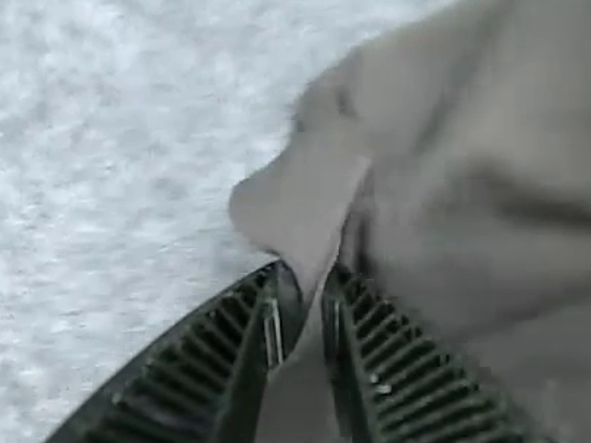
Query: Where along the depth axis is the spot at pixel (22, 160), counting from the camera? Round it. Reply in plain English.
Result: I'd estimate 0.20 metres.
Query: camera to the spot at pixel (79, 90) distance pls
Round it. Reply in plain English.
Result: Maybe 0.20 metres.
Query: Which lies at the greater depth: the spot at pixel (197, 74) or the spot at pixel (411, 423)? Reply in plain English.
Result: My answer is the spot at pixel (197, 74).
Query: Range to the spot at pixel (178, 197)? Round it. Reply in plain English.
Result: 0.20 metres.
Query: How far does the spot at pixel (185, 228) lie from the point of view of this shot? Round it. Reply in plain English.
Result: That's 0.20 metres.
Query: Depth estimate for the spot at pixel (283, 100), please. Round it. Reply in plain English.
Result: Estimated at 0.20 metres.
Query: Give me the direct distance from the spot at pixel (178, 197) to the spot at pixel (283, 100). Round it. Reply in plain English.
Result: It comes to 0.04 metres.
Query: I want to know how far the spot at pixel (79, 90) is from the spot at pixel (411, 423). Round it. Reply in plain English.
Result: About 0.15 metres, straight-line.
